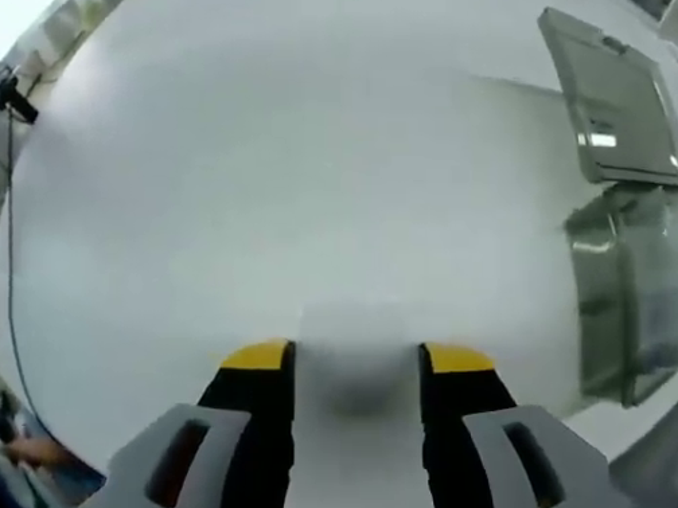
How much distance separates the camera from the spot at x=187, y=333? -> Depth: 13.5 cm.
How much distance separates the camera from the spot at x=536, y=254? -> Depth: 13.1 cm.
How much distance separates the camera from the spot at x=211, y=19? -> Depth: 20.5 cm.
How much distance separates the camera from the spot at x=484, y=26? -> Depth: 17.9 cm.
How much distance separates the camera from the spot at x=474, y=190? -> Depth: 14.2 cm.
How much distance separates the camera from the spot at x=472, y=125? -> Depth: 15.2 cm.
